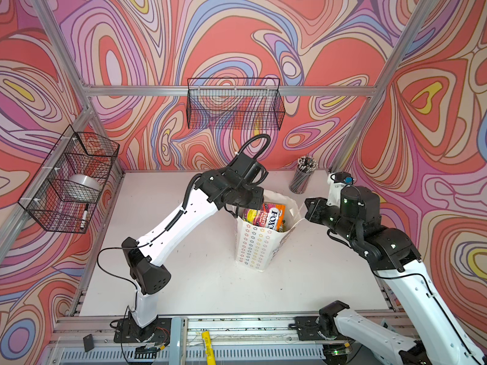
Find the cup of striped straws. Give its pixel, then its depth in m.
(307, 165), 1.015 m
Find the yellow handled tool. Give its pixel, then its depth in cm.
(205, 335), 72.2 cm
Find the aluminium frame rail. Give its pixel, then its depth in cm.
(191, 90), 90.2 cm
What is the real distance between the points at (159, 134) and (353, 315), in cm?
103.4
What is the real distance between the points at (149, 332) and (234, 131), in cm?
89.0
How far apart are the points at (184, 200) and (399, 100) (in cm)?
90.8
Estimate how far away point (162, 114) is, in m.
1.031
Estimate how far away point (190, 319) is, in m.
0.782
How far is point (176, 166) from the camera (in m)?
1.255
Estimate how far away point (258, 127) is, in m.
1.087
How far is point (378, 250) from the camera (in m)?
0.427
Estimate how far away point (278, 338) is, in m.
0.738
